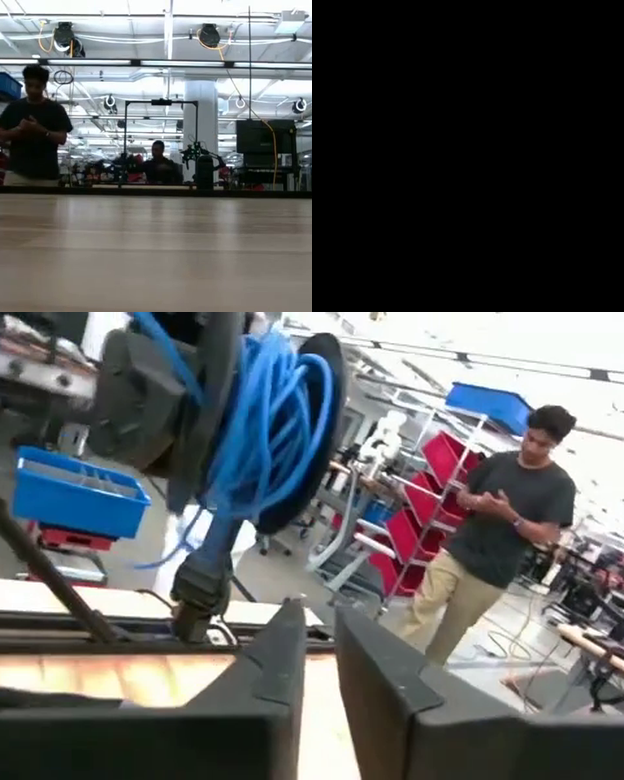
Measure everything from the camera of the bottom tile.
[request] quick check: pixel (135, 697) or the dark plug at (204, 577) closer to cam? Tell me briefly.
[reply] Pixel (135, 697).
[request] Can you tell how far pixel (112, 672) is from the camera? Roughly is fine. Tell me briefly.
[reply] That's 56 centimeters.
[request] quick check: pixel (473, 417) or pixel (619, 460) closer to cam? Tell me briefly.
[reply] It's pixel (473, 417).
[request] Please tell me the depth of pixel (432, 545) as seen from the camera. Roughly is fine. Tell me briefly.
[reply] It's about 345 centimeters away.
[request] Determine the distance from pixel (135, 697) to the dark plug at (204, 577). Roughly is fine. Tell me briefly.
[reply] About 19 centimeters, straight-line.
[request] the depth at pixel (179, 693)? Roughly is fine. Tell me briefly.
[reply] 58 centimeters, roughly.
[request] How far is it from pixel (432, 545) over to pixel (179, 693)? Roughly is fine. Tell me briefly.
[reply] Best guess: 310 centimeters.
